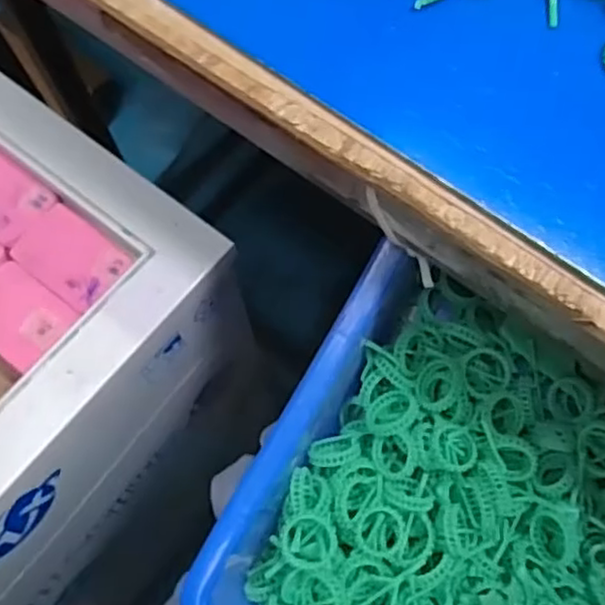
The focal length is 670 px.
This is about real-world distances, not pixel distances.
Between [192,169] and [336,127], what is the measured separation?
789 millimetres

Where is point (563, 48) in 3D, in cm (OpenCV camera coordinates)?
(10.5, -10.2, 25.9)

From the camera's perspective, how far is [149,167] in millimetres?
1063

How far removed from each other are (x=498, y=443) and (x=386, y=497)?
0.192 ft

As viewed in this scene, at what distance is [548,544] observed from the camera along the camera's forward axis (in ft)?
1.031

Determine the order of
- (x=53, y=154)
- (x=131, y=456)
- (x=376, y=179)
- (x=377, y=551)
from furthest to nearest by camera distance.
1. (x=131, y=456)
2. (x=53, y=154)
3. (x=377, y=551)
4. (x=376, y=179)

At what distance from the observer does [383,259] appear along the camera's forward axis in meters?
0.301

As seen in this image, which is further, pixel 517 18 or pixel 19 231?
pixel 19 231

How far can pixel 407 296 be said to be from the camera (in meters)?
0.359

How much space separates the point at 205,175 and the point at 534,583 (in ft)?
2.676

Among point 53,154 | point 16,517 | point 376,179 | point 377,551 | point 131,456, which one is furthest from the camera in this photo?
point 131,456

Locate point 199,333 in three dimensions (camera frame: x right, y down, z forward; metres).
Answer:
(-0.068, 0.020, 0.457)

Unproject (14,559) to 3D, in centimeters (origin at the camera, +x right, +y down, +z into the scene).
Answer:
(-17.3, 15.4, 42.9)

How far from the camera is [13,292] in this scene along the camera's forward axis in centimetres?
42.0

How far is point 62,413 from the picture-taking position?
375mm

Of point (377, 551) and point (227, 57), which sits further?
point (377, 551)

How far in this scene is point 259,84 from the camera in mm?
261

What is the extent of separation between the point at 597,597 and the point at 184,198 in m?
0.829

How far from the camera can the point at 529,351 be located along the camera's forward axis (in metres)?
0.335

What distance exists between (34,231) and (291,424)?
0.755 ft

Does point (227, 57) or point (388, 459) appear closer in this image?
point (227, 57)

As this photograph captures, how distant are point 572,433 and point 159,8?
0.879 feet

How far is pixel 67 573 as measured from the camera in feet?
1.769
